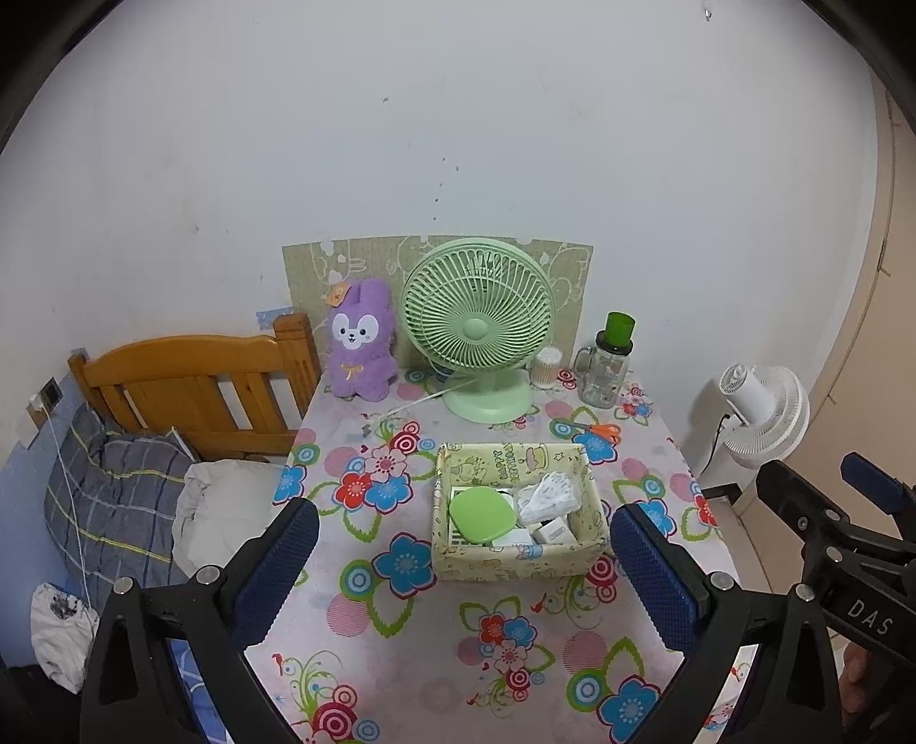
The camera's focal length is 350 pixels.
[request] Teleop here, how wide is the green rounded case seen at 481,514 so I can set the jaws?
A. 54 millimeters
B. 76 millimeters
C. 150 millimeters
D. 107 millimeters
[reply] B
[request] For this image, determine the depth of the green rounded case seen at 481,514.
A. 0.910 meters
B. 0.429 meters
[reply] B
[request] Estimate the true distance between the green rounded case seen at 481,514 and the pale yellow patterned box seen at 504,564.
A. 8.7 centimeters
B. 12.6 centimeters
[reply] A
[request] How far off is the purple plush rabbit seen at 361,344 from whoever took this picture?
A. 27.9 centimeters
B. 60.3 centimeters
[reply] B
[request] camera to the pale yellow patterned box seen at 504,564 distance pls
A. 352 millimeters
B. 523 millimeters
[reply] A
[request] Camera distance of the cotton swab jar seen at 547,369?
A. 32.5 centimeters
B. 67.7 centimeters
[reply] B
